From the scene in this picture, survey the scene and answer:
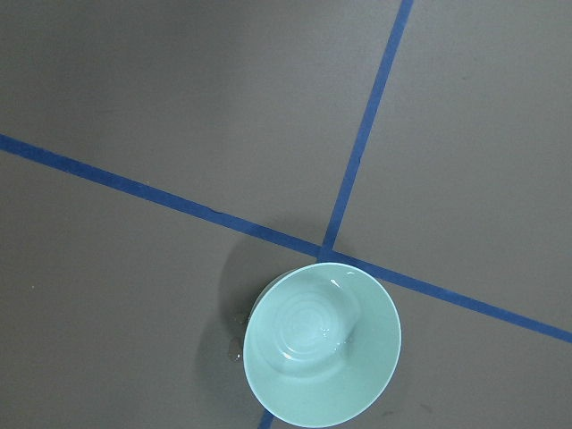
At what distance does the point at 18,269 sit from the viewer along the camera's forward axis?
286 millimetres

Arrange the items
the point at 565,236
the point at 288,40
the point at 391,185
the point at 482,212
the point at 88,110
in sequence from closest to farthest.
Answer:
the point at 88,110 → the point at 288,40 → the point at 391,185 → the point at 482,212 → the point at 565,236

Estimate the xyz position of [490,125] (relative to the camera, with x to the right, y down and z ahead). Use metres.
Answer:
(0.183, -0.082, 0.372)

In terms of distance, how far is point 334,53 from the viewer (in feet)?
1.091

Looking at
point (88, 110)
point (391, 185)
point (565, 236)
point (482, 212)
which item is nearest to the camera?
point (88, 110)

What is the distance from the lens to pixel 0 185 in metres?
0.281

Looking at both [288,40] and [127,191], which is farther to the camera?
[288,40]

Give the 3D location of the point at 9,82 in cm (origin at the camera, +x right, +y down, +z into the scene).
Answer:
(-18.6, -9.0, 27.8)

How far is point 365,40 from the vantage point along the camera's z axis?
13.32 inches

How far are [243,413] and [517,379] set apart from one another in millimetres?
262

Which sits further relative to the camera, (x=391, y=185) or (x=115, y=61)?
(x=391, y=185)

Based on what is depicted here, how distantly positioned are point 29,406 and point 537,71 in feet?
1.646

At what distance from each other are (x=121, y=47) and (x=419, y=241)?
0.922ft

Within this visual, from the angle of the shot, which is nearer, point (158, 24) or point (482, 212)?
point (158, 24)

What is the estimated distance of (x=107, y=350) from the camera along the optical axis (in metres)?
0.303

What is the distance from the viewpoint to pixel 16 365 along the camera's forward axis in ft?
0.948

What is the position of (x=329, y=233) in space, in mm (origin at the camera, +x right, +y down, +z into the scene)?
(36, 14, 340)

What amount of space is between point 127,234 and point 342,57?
217 mm

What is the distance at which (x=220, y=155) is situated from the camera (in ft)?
1.034

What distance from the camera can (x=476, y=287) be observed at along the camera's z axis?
37.8cm

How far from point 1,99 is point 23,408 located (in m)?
0.216

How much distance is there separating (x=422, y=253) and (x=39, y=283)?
0.987 feet

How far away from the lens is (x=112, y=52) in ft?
0.961
